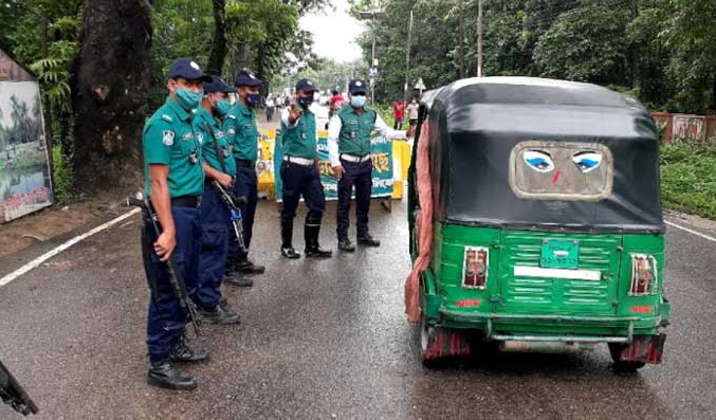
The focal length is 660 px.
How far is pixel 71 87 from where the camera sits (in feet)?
33.9

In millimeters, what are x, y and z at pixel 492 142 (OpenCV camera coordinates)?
(831, -419, 4096)

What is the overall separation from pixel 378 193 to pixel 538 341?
672cm

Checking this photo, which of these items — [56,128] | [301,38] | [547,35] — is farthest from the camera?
[301,38]

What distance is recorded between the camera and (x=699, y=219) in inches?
419

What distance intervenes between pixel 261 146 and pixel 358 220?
164 inches

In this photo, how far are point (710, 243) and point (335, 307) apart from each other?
5.65 metres

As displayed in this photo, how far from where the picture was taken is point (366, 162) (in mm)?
7527

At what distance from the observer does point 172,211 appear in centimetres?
402

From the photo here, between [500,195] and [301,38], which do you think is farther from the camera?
[301,38]

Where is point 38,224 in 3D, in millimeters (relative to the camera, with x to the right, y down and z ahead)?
(-4098, 190, 8411)

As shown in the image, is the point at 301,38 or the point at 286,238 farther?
the point at 301,38

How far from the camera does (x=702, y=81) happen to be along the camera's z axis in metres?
20.2

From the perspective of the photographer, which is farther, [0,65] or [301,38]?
[301,38]

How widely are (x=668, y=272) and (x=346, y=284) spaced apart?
3458 mm

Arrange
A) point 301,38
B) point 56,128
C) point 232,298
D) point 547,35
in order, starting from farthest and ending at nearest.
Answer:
point 301,38 > point 547,35 > point 56,128 > point 232,298

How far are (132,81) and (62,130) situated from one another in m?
2.51

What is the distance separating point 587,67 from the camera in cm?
2732

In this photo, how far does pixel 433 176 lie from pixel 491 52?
118 feet

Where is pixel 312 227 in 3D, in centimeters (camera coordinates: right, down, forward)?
(-50, 20, 726)

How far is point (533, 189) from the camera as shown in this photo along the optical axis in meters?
4.07

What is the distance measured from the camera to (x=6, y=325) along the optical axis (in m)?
4.97

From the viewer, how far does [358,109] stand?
288 inches
